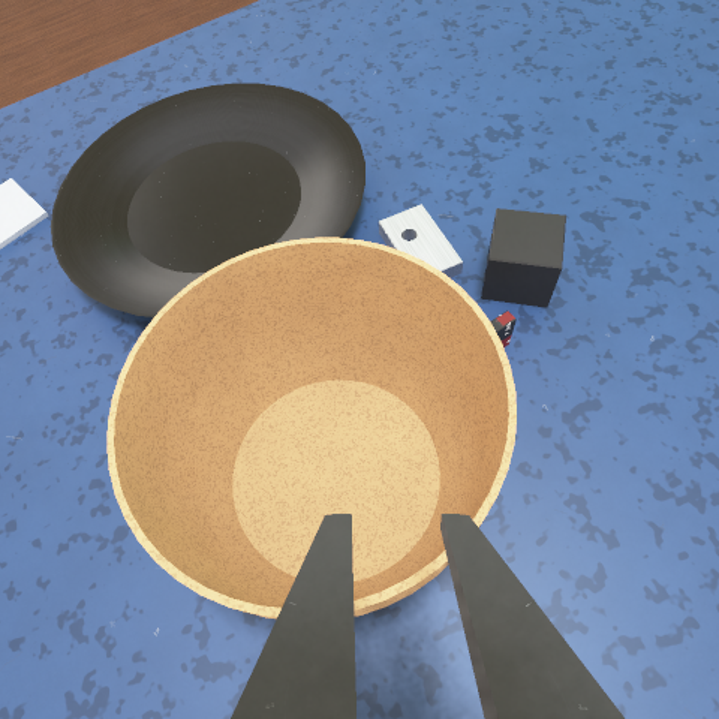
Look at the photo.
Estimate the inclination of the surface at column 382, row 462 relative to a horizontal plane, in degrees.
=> 0
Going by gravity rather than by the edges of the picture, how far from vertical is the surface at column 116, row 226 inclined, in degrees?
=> 73
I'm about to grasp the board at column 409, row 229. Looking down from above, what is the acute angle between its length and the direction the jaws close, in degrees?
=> 67
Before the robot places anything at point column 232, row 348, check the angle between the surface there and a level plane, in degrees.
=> 79
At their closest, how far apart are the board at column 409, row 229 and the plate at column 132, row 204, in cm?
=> 1.8
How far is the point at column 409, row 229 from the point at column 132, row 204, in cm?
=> 23.6
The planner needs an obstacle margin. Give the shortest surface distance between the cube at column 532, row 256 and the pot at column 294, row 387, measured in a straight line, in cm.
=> 7.7
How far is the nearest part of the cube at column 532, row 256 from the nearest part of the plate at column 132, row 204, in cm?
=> 9.7
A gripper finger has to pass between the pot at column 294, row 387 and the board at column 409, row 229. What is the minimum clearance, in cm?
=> 7.1
